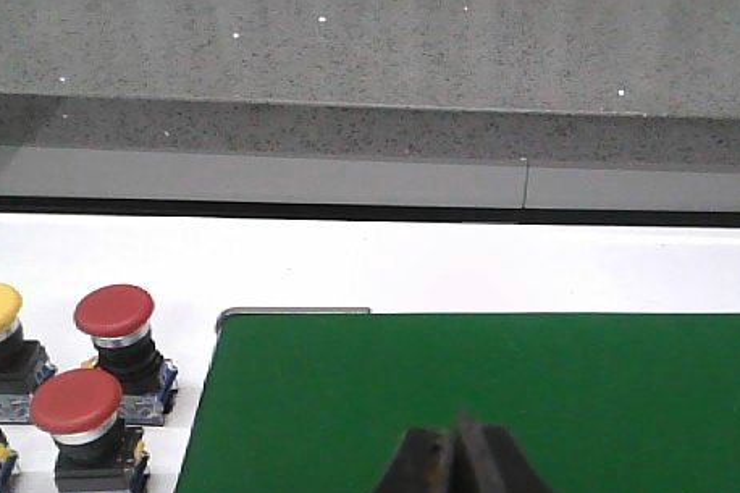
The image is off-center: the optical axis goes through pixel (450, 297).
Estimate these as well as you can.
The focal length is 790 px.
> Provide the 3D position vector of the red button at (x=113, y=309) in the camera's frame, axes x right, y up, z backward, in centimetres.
(-17.0, -0.6, -40.3)
